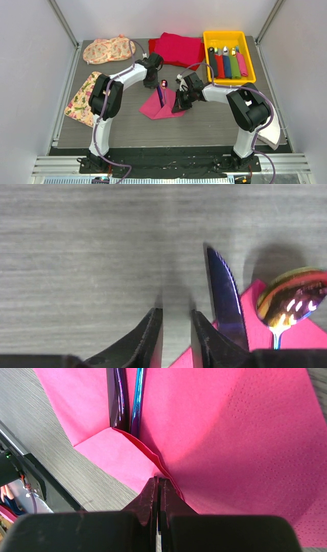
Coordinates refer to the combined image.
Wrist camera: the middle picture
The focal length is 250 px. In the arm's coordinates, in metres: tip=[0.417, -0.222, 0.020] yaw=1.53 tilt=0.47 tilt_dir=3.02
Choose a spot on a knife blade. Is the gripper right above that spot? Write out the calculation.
Knife blade: at (225, 300)
Spot straight below the gripper: (175, 312)
Error right in the picture ≈ 0.031 m
Error up in the picture ≈ 0.009 m
Picture right, in the arm's axes = (cos(yaw), sin(yaw)) = (cos(1.53), sin(1.53)) = (0.041, 0.999)
Picture up, in the arm's axes = (-sin(yaw), cos(yaw)) = (-0.999, 0.041)
Move = error right * picture right + error up * picture up = 0.031 * (0.041, 0.999) + 0.009 * (-0.999, 0.041) = (-0.008, 0.031) m
Goal = tip + move = (0.417, -0.222) + (-0.008, 0.031) = (0.409, -0.191) m
Distance to move = sqrt((-0.008)^2 + 0.031^2) = 0.032 m
Lined up (within 0.02 m)? 0.032 >= 0.02, so no
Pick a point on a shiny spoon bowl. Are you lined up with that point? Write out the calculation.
Shiny spoon bowl: at (293, 295)
Spot straight below the gripper: (175, 312)
Error right in the picture ≈ 0.058 m
Error up in the picture ≈ 0.023 m
Picture right, in the arm's axes = (cos(yaw), sin(yaw)) = (cos(1.53), sin(1.53)) = (0.041, 0.999)
Picture up, in the arm's axes = (-sin(yaw), cos(yaw)) = (-0.999, 0.041)
Move = error right * picture right + error up * picture up = 0.058 * (0.041, 0.999) + 0.023 * (-0.999, 0.041) = (-0.021, 0.059) m
Goal = tip + move = (0.417, -0.222) + (-0.021, 0.059) = (0.396, -0.163) m
Distance to move = sqrt((-0.021)^2 + 0.059^2) = 0.063 m
Lined up (within 0.02 m)? 0.063 >= 0.02, so no
